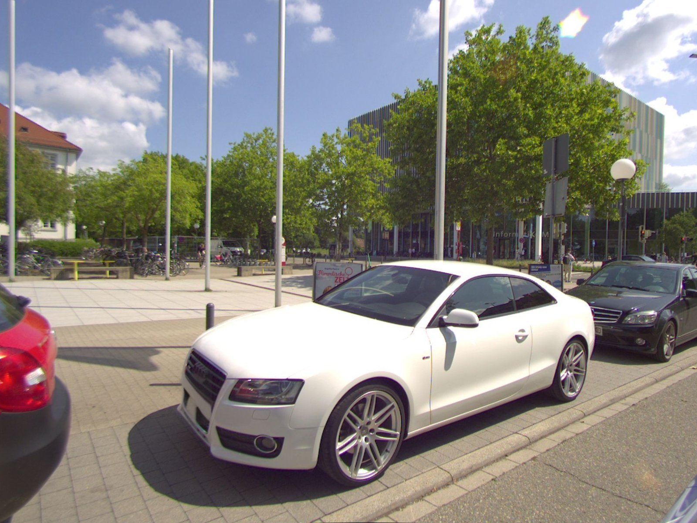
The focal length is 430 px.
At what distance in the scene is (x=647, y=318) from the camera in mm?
6130

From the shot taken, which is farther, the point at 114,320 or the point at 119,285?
the point at 119,285

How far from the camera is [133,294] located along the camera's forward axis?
13910 millimetres

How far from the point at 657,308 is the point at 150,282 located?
58.8 ft

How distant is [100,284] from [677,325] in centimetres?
1789

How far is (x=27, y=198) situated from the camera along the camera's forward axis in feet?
64.1

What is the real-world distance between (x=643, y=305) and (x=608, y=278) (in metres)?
2.19

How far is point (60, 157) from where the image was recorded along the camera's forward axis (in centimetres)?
4865

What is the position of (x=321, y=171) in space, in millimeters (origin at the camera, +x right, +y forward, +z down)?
(-1809, 29350, -5872)

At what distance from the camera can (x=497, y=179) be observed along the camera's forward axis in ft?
56.1

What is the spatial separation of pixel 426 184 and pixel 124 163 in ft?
54.0

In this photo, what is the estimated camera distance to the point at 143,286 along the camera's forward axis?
1677cm

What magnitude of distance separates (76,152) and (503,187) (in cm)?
4973

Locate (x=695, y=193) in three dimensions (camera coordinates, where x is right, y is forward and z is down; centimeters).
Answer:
(4986, 5980, -935)

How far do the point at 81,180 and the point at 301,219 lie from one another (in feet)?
58.7

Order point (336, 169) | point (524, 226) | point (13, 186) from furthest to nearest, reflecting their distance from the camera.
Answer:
point (524, 226)
point (336, 169)
point (13, 186)

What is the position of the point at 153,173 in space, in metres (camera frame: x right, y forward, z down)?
(-10.21, 23.13, -4.45)

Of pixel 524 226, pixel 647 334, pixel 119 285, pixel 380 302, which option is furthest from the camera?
pixel 524 226

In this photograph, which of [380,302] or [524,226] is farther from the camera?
[524,226]

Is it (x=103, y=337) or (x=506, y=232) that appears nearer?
(x=103, y=337)

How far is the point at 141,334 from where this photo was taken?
7.43m

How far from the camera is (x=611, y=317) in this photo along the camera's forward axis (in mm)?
7145

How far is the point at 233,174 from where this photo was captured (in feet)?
144
